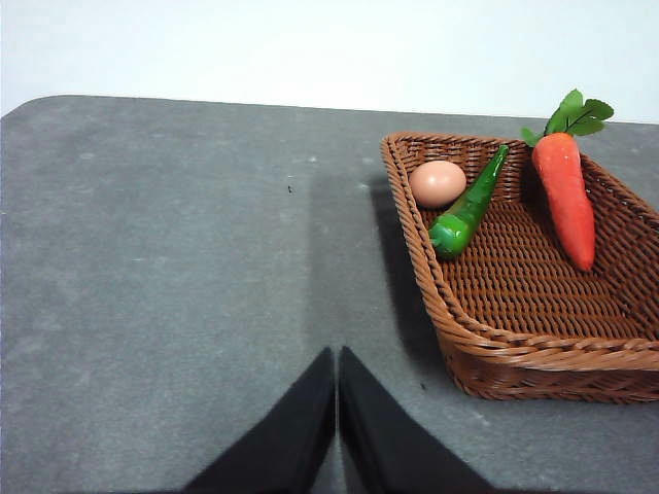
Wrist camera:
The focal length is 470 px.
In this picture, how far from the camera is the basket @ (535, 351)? Looks like 21.6 centimeters.
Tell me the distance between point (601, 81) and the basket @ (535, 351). Close to 70.4 centimeters.
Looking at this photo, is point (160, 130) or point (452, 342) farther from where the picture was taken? I'd go with point (160, 130).
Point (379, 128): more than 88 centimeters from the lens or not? no
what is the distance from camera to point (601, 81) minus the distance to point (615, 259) Point (601, 81) sits 39.4 centimeters further back.
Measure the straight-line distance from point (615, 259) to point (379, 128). The distance is about 38.7 centimeters.
